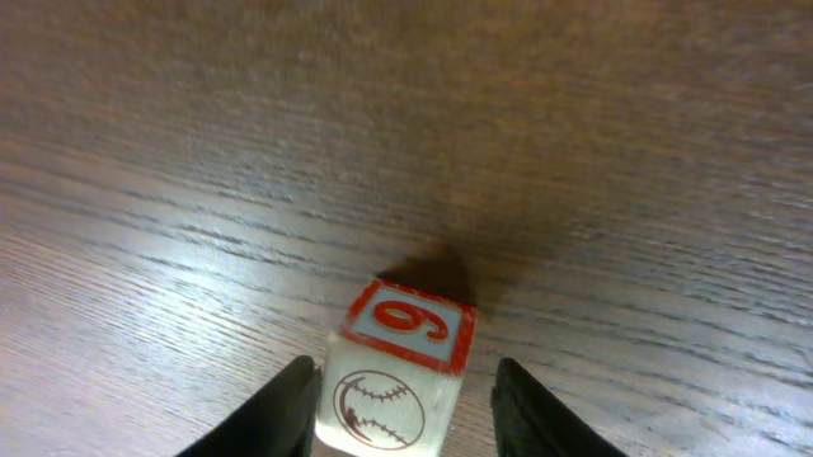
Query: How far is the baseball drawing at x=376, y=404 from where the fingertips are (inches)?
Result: 0.4 inches
